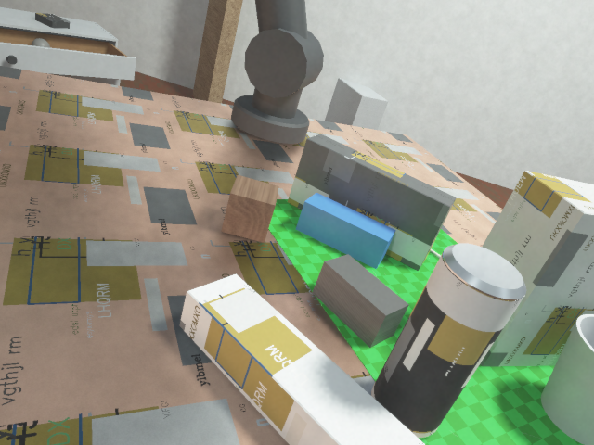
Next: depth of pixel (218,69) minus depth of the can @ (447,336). ~93.2 in
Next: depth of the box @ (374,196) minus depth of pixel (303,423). ~9.2 in
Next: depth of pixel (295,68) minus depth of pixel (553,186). ~12.4 in
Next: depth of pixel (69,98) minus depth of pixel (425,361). ~14.5 in
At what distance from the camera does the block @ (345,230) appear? ~19.3 in
